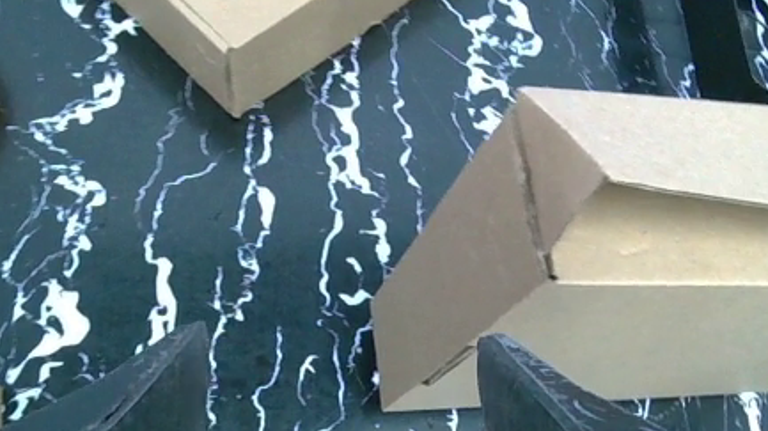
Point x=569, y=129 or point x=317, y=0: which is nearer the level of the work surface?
point x=317, y=0
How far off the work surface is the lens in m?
roughly 0.376 m
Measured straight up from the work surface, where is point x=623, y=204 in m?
roughly 0.211 m
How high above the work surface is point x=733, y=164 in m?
roughly 0.219 m
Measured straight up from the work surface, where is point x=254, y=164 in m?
roughly 0.000 m
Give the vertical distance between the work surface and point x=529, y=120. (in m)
roughly 0.211 m
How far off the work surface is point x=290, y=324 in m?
roughly 0.000 m
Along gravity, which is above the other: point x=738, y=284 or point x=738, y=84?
point x=738, y=284
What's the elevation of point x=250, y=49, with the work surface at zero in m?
roughly 0.054 m
